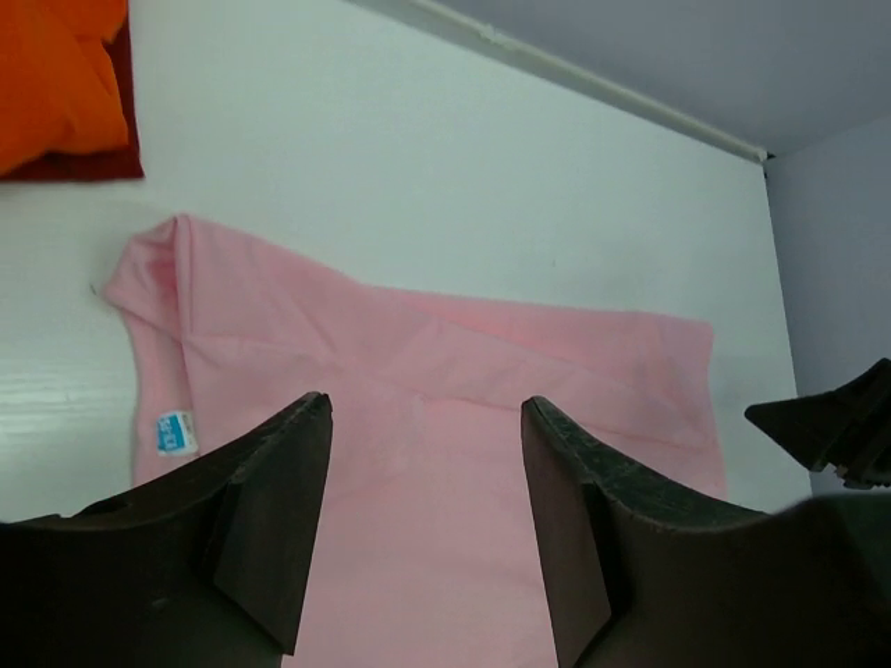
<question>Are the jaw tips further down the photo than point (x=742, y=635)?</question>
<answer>No</answer>
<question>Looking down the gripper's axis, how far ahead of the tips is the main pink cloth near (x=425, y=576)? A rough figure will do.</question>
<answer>Approx. 31 millimetres</answer>
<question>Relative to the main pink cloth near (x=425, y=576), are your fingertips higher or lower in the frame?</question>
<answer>Higher</answer>
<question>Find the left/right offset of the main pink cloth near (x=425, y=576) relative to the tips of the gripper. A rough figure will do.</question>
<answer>11 millimetres left</answer>
